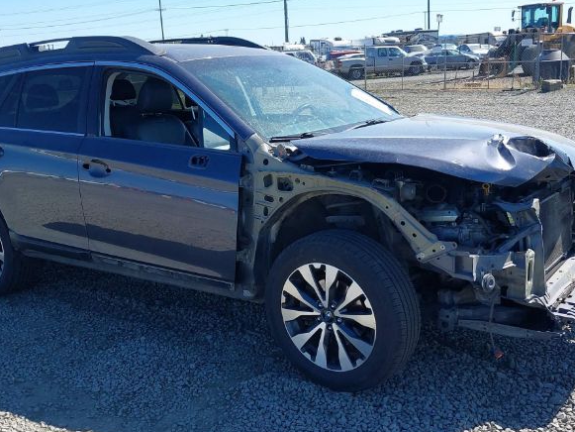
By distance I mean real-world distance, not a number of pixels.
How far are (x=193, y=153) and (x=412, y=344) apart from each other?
5.77ft

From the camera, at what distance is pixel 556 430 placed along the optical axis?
360cm

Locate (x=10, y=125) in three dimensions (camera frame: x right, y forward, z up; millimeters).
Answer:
(-2190, 5499, 716)

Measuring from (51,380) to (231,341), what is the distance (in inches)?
46.3

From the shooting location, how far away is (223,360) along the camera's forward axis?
451cm

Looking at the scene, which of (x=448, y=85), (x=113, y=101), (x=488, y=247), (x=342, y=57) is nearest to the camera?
(x=488, y=247)

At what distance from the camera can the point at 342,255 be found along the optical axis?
381cm

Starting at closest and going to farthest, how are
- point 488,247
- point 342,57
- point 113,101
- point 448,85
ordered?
point 488,247
point 113,101
point 448,85
point 342,57

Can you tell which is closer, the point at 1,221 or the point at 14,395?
the point at 14,395

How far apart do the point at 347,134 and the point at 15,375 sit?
8.55ft

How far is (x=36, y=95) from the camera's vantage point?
539cm

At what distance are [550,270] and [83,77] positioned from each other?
342 cm

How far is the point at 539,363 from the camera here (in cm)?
429

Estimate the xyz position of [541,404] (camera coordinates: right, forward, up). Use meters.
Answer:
(1.36, 3.84, -1.01)

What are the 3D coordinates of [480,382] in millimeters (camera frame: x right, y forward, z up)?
(1100, 4092, -952)

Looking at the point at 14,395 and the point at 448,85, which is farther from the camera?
the point at 448,85

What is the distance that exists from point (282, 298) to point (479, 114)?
14.8 meters

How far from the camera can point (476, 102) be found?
838 inches

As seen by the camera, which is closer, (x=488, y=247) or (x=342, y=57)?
(x=488, y=247)

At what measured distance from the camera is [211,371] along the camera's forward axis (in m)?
4.37

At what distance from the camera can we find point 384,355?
3.76 metres

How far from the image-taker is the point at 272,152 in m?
4.12

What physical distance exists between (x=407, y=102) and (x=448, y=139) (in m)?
19.7
